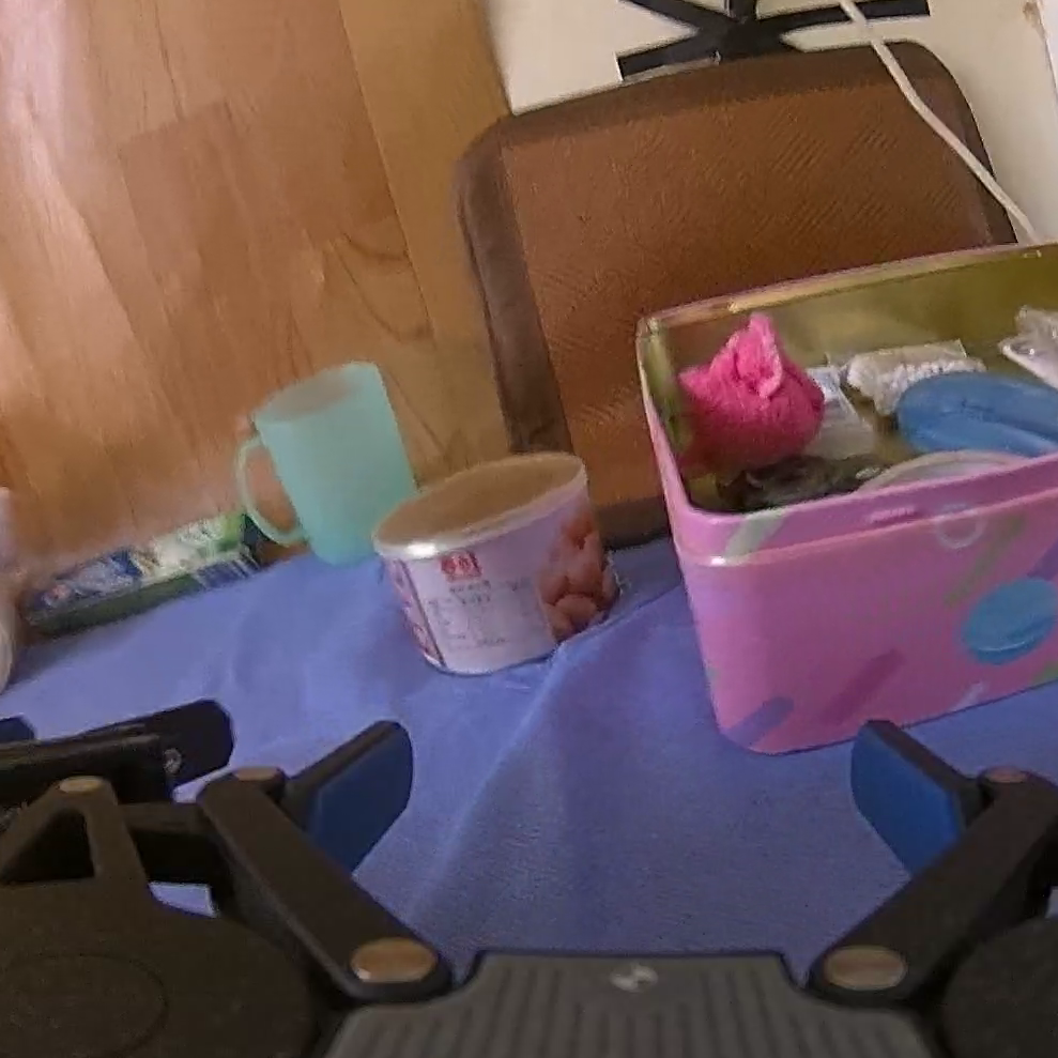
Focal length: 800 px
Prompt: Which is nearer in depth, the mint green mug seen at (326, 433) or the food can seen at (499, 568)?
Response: food can

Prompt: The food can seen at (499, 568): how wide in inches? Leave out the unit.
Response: 3.0

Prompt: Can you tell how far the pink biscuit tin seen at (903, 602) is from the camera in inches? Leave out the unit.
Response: 7.2

